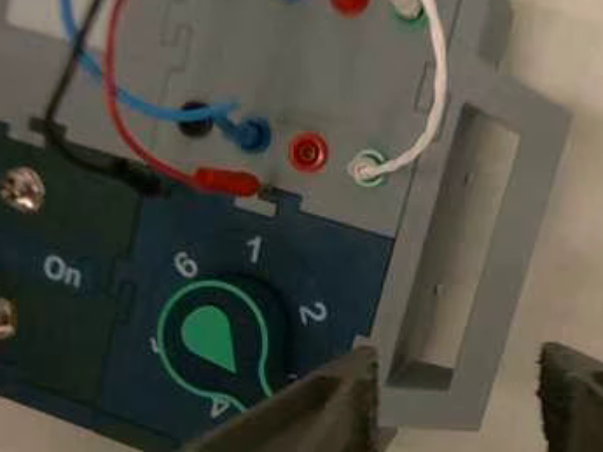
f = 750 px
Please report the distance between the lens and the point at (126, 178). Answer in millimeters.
approx. 298 mm
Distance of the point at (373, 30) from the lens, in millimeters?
approx. 263 mm
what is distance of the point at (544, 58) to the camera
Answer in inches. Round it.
approx. 13 in
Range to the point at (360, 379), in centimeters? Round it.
approx. 12 cm
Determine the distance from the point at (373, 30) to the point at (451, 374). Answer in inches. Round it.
approx. 5 in
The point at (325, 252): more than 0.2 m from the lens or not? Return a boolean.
true
